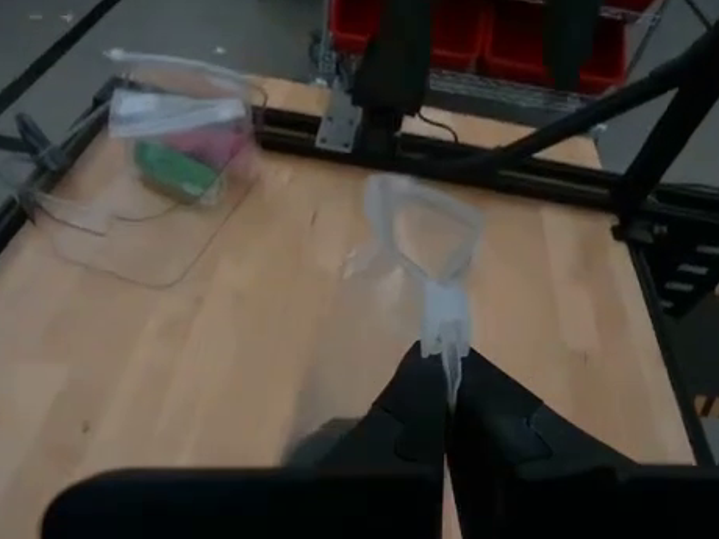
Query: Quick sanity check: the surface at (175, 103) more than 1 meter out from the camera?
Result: no
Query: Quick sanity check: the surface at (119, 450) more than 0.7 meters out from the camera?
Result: no
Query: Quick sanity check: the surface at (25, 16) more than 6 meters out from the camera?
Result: no
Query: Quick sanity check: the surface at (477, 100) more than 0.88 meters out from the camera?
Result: yes
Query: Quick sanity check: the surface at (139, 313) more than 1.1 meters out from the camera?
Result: no
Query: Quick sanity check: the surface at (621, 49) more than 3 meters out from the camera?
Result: no
